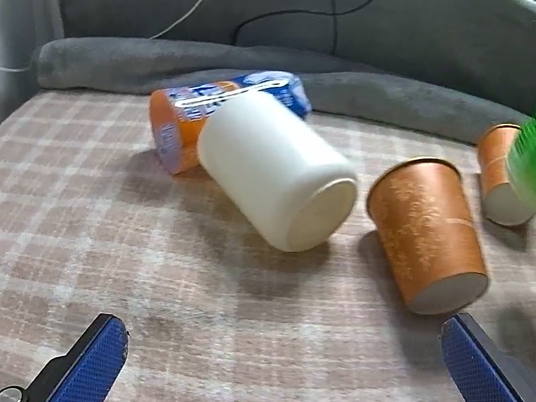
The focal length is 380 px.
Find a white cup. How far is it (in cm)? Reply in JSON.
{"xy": [290, 184], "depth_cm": 20.4}
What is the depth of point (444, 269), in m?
0.19
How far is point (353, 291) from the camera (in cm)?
22.9
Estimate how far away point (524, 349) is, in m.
0.21
